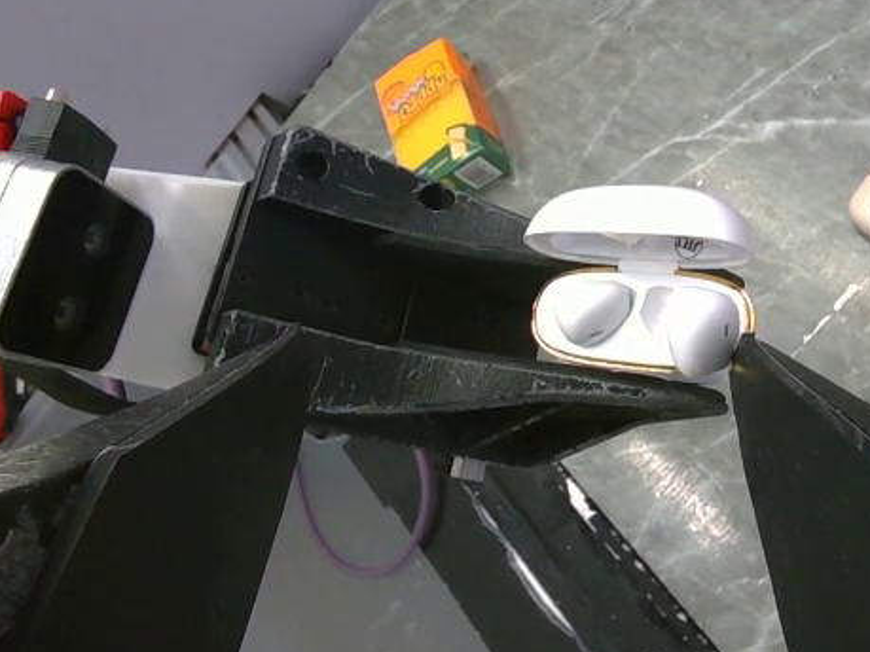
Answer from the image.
Input: Looking at this photo, what's the depth of the white charging case? Roughly is fine.
Output: about 16 centimeters
Input: Could you tell me how long the lid is in the real world? Roughly is fine.
Output: about 5 centimeters
Input: Can you estimate how far the white charging case @ column 637, row 235 is from the lid @ column 675, row 226? Roughly is fine.
Output: about 1 centimeter
